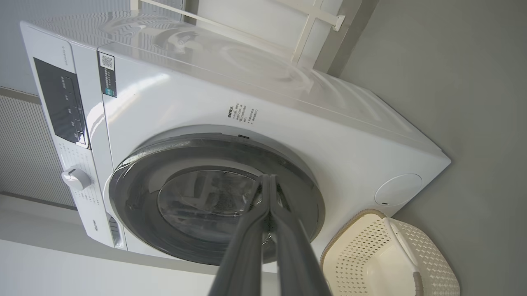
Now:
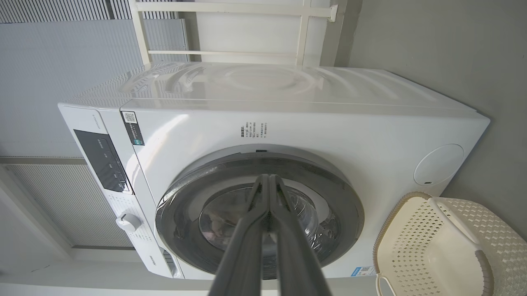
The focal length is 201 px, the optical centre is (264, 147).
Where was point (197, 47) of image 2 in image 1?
[195, 10]
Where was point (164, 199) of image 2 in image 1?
[125, 162]
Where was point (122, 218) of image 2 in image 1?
[70, 173]
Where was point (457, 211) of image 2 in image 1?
[404, 234]
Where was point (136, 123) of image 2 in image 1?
[112, 70]
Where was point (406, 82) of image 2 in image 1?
[388, 108]
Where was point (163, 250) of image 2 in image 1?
[109, 217]
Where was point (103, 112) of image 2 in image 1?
[76, 47]
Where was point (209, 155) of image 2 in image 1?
[187, 127]
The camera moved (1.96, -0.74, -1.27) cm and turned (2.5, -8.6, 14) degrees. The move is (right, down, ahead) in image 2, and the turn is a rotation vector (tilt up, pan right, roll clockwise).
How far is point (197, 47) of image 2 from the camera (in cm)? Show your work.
Match in image 1: (195, 10)
Lens distortion: small
Without the rotation = (195, 10) rotated by (-2.5, 8.6, -14) degrees = (201, 44)
Shift in x = 201 − 197 = 4 px, too small to triangulate
Depth by eye ≈ 105.8 cm
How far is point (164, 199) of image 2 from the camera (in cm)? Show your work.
Match in image 1: (125, 162)
Lens distortion: small
Without the rotation = (125, 162) rotated by (-2.5, 8.6, -14) degrees = (173, 196)
Shift in x = 173 − 164 = 9 px, too small to triangulate
Depth by eye ≈ 38.7 cm
